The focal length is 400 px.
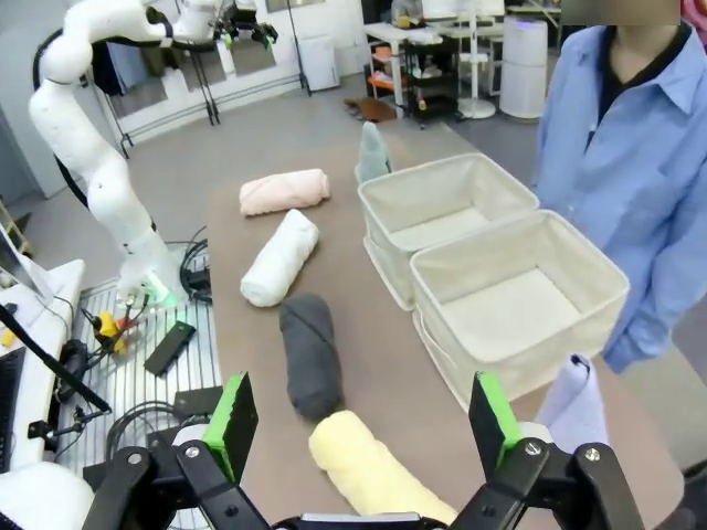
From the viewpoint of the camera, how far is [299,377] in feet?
1.802

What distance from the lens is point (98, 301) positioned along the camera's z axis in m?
1.033

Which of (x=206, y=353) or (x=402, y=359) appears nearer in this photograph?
(x=402, y=359)

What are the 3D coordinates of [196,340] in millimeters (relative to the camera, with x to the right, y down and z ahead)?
(-379, 161, 904)

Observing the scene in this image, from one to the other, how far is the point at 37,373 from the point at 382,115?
318.6cm

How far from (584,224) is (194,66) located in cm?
398.4

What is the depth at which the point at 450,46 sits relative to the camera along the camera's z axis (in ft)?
8.831

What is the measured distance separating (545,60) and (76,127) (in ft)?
10.333

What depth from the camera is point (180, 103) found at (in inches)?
143.17

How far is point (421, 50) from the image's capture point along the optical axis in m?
2.665

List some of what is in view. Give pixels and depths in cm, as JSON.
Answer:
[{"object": "yellow roll", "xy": [375, 472], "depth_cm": 43.4}, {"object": "lavender cone", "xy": [571, 404], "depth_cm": 37.6}]

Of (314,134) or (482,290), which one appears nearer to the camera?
(482,290)

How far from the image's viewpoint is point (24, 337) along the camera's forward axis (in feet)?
1.673

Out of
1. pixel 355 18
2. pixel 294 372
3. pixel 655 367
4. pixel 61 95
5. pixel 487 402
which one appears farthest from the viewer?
pixel 355 18

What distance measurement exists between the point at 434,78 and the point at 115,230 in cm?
275.9

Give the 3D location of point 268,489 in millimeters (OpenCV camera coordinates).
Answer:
(-120, 305, 502)

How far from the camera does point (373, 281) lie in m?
0.757

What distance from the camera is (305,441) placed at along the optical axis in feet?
1.807
